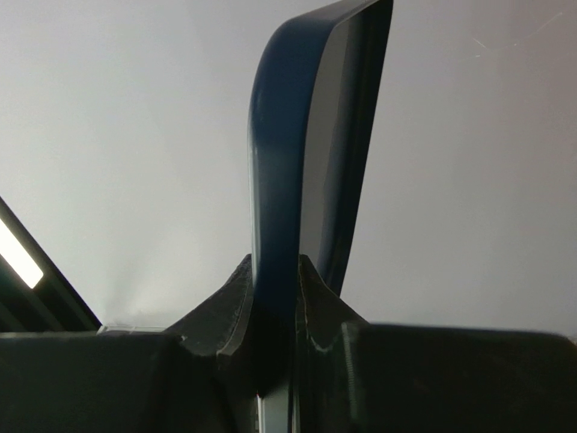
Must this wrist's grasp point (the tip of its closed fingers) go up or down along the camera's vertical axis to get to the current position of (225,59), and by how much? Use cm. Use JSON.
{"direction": "up", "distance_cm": 19.4}

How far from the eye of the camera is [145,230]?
627 millimetres

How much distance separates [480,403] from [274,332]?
76mm

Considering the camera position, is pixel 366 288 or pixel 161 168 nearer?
pixel 161 168

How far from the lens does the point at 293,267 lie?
0.098 meters

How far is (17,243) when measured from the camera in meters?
1.912

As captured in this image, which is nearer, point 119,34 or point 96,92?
point 119,34

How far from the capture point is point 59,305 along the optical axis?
2.352 m

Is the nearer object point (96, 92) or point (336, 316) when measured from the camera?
point (336, 316)

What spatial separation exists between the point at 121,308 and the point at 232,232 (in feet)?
1.184

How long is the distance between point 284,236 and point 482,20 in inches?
15.47

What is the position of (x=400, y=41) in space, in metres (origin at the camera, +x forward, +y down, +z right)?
(0.400, -0.179, 0.115)

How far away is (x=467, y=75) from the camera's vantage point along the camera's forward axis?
0.413 meters

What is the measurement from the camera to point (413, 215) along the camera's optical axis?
54.0cm

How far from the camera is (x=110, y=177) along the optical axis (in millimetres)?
566

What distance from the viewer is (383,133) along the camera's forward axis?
0.466 metres

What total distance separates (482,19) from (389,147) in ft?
0.524

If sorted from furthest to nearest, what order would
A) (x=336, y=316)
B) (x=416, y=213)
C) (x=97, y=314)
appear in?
(x=97, y=314), (x=416, y=213), (x=336, y=316)

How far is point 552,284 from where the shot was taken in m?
0.589

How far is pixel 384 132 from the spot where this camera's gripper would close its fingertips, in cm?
35.8

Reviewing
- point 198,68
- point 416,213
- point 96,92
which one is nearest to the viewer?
point 198,68

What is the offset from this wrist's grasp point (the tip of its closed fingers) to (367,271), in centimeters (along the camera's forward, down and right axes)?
(47.3, 7.1, 13.1)

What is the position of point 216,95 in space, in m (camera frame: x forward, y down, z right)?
(0.464, -0.145, -0.087)

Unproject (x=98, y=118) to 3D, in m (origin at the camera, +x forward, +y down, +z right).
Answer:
(0.503, -0.130, -0.252)

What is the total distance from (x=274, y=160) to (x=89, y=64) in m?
0.473

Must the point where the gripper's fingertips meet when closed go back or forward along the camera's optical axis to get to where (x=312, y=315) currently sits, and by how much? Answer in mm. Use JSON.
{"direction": "back", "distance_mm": 65}

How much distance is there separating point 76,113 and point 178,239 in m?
0.240
